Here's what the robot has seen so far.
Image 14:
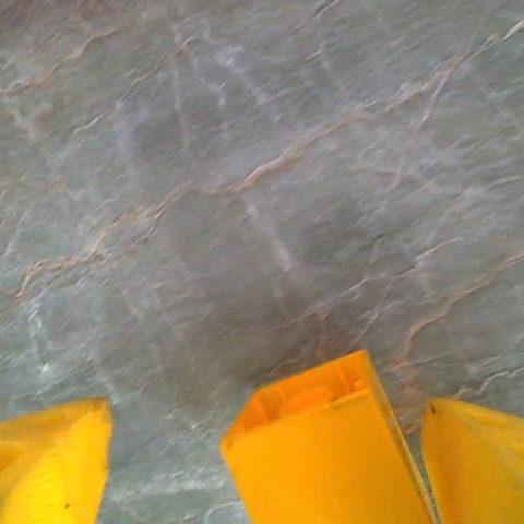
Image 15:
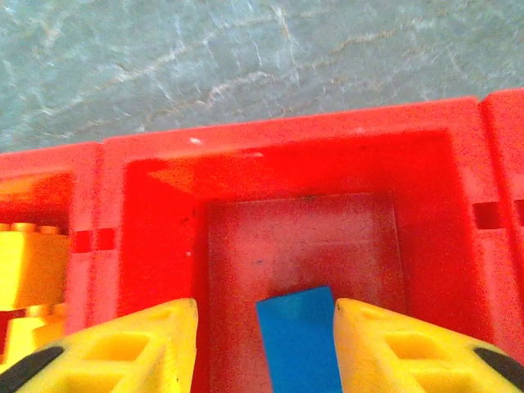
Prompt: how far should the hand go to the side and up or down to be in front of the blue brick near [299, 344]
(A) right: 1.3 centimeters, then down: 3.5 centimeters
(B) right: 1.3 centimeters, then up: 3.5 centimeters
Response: A

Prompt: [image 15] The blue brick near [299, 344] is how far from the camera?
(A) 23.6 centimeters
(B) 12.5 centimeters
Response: B

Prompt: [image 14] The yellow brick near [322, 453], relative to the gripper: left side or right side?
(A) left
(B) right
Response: B

